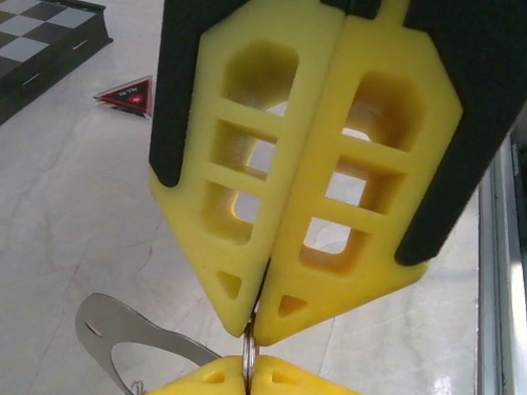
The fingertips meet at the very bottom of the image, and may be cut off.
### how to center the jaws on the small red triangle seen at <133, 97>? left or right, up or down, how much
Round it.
Move 5 inches left and 0 inches up.

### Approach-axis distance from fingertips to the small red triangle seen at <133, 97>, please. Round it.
15 inches in the pointing direction.

